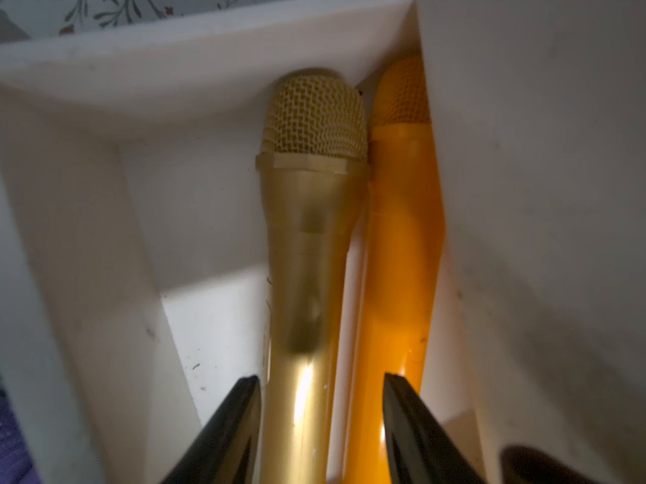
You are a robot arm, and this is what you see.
[request] Work out how the tool tip must move in its own frame to touch the orange microphone at (400,241). [mm]
[reply] Move the gripper 35 millimetres to the right, 29 millimetres up and 44 millimetres forward.
[request] Give me the side offset to the gold microphone at (310,241), measured from the fingertips. [mm]
[reply] Roughly 3 millimetres to the left.
[request] Give the depth of the gold microphone at (310,241) relative to the camera. [mm]
[reply] 110 millimetres from the camera.
